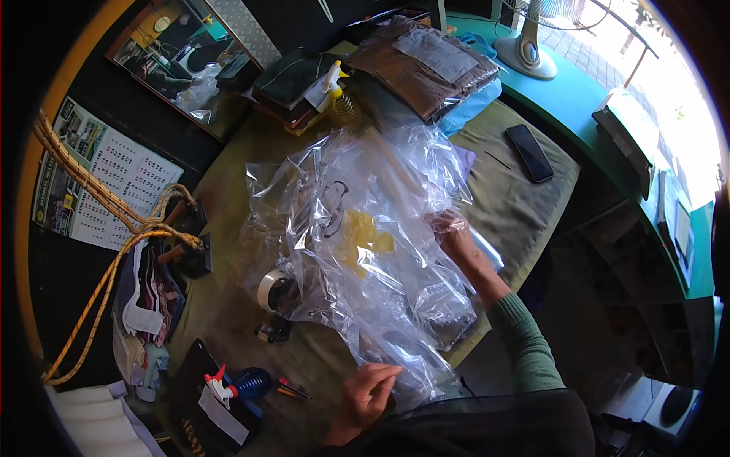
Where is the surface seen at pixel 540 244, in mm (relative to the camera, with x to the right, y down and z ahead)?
(394, 4, 451)

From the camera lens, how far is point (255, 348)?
513mm

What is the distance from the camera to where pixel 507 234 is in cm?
46.9

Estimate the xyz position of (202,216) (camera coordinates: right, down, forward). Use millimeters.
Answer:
(-577, -87, 635)

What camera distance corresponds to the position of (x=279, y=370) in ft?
1.621

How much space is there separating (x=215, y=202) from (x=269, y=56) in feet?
1.821

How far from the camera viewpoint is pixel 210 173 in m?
0.672

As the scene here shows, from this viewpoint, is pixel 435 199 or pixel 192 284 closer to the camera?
pixel 435 199

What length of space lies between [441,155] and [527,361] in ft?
1.493

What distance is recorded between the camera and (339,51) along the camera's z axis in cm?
64.3

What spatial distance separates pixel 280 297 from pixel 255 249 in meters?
0.203

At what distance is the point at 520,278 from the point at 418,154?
35.5 centimetres

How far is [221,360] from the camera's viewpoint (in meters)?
0.515

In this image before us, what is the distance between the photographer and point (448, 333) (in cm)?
44.5

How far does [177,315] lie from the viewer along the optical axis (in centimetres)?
55.2

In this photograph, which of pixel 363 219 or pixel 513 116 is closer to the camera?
pixel 363 219

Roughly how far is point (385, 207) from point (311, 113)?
13.98 inches

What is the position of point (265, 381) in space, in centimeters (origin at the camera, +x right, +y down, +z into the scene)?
(-26.8, 34.2, 46.1)

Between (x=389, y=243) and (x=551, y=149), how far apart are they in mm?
533

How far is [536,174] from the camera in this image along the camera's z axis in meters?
0.469

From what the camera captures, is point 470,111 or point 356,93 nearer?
point 470,111

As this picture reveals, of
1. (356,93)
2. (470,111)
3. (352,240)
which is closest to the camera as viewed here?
(352,240)

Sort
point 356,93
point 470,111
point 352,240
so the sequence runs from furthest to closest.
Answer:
point 356,93 > point 470,111 > point 352,240
